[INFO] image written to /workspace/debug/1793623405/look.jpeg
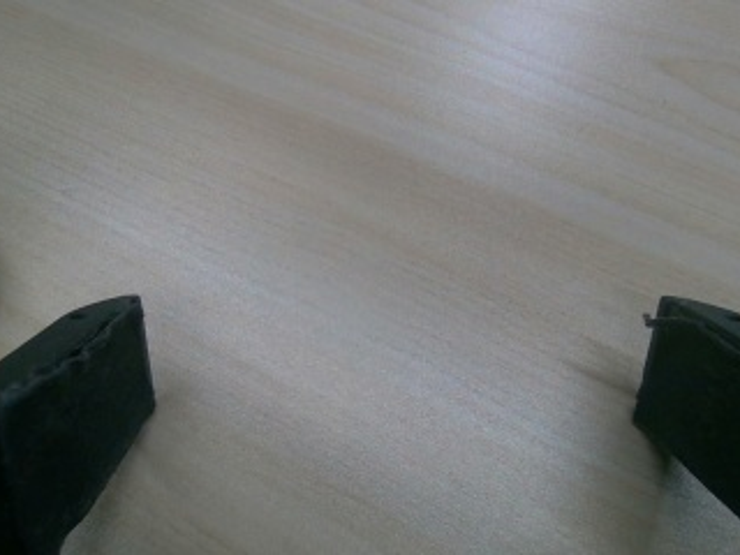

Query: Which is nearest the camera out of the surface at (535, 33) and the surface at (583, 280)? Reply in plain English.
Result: Of the surface at (535, 33) and the surface at (583, 280), the one in front from the camera's view is the surface at (583, 280).
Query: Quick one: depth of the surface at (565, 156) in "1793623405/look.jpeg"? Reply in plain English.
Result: The surface at (565, 156) in "1793623405/look.jpeg" appears at a camera distance of 13 centimetres.
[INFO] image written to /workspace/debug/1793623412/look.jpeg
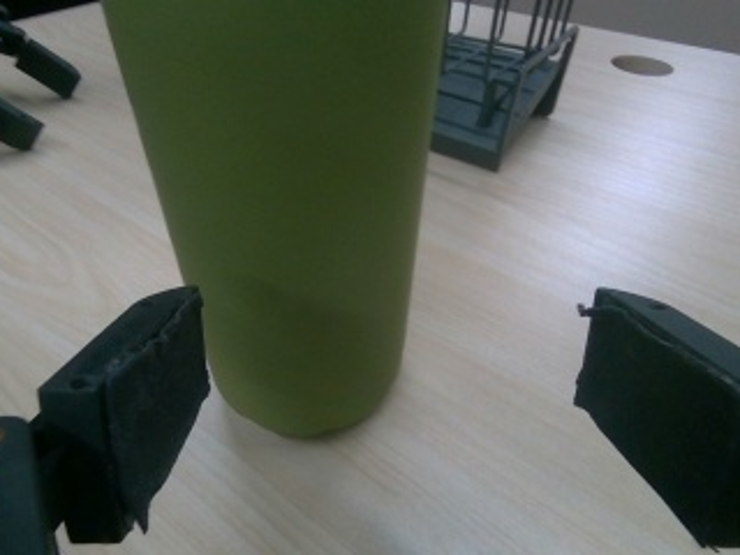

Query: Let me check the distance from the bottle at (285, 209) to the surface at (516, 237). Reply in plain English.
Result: Measured point to point, the bottle at (285, 209) and the surface at (516, 237) are 17 centimetres apart.
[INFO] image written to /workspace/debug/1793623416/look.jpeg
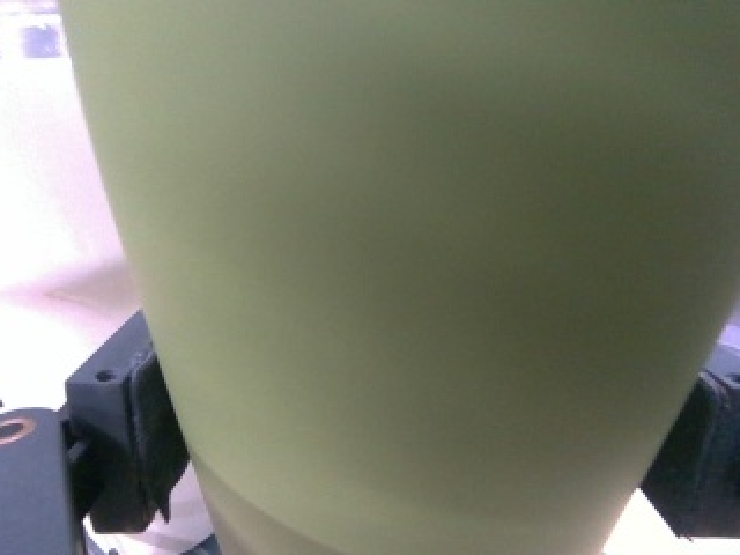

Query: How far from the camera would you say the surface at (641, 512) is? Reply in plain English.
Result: The distance from the camera to the surface at (641, 512) is 28 centimetres.
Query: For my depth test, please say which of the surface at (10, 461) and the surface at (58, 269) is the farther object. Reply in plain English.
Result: Comparing the surface at (10, 461) with the surface at (58, 269), the object at greater depth is the surface at (58, 269).
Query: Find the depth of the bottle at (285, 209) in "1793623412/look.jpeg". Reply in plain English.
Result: From where the picture was taken, the bottle at (285, 209) in "1793623412/look.jpeg" is about 11 centimetres away.
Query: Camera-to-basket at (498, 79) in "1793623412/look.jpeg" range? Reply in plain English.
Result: In camera coordinates, the basket at (498, 79) in "1793623412/look.jpeg" has a depth of 29 centimetres.
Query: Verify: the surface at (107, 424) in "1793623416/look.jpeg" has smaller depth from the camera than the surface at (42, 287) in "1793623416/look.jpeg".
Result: Yes
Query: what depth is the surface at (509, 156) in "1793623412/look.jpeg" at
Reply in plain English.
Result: Looking through the camera, the surface at (509, 156) in "1793623412/look.jpeg" is about 32 centimetres away.
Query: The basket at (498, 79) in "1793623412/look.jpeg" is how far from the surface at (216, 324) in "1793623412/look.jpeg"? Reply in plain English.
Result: distance from the surface at (216, 324) in "1793623412/look.jpeg" to the basket at (498, 79) in "1793623412/look.jpeg" is roughly 23 centimetres
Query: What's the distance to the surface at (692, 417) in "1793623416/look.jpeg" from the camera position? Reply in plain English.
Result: The camera is separated from the surface at (692, 417) in "1793623416/look.jpeg" by 7 centimetres.
